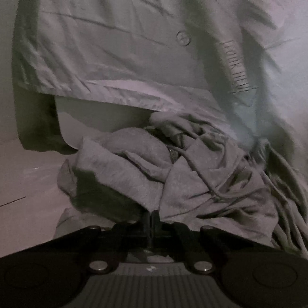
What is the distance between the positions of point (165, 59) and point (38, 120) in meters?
0.28

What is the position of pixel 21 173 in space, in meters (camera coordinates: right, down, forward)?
(-0.238, 0.031, 0.255)

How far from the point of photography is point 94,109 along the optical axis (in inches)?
11.68

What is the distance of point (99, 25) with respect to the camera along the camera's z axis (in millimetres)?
228

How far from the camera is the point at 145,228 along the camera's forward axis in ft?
0.33

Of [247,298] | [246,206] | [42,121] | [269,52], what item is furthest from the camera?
[42,121]

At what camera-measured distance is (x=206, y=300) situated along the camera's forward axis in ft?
0.12

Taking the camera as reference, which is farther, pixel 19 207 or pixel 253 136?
pixel 253 136

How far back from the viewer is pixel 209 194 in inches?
8.06

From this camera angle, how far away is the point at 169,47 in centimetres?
29.7

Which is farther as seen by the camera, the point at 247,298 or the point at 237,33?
the point at 237,33

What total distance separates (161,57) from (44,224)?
345 millimetres

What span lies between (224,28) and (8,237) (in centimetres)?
51.0

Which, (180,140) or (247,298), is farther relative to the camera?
(180,140)

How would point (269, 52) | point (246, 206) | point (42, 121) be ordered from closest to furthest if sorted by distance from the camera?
point (246, 206) → point (269, 52) → point (42, 121)

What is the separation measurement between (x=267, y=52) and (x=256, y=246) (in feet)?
1.16

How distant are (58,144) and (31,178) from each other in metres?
0.09

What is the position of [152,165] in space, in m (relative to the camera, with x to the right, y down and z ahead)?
(-0.001, 0.015, 0.231)

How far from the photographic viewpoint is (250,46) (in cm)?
26.8

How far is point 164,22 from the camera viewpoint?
262 mm

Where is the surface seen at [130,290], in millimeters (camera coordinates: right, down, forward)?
(-7, 42, 43)

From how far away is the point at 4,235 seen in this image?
174mm

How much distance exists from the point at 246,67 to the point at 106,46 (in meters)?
0.27
